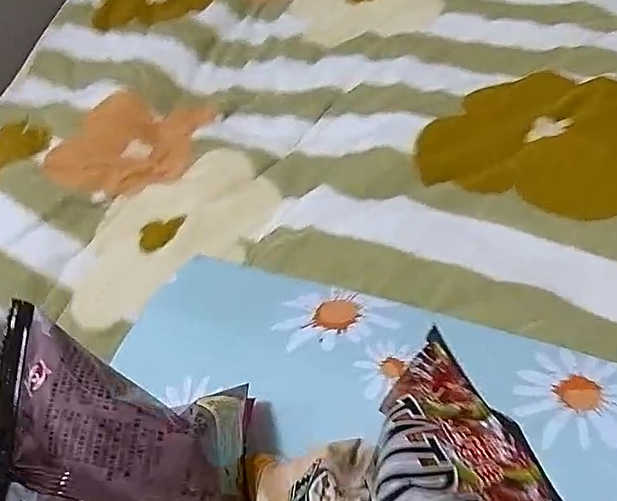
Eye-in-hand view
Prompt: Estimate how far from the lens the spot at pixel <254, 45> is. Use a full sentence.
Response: Along the camera's viewing axis, the spot at pixel <254, 45> is 91.6 centimetres out.

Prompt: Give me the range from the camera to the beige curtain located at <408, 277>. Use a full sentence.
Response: I can't answer that: there isn't a beige curtain in the photo.

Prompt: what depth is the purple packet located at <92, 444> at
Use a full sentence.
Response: The depth of the purple packet located at <92, 444> is 17.4 centimetres.

